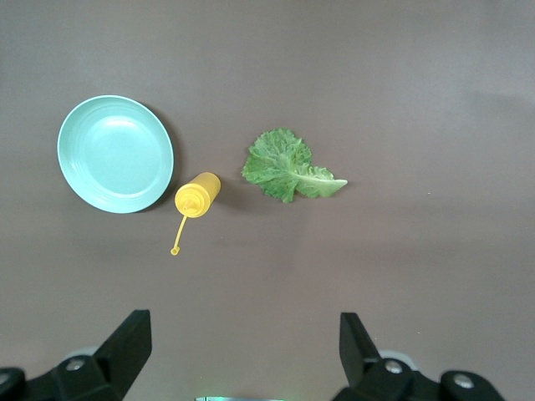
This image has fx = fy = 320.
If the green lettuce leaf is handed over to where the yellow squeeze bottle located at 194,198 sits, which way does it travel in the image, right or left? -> Left.
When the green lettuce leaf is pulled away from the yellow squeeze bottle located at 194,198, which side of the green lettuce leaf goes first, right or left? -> Right.
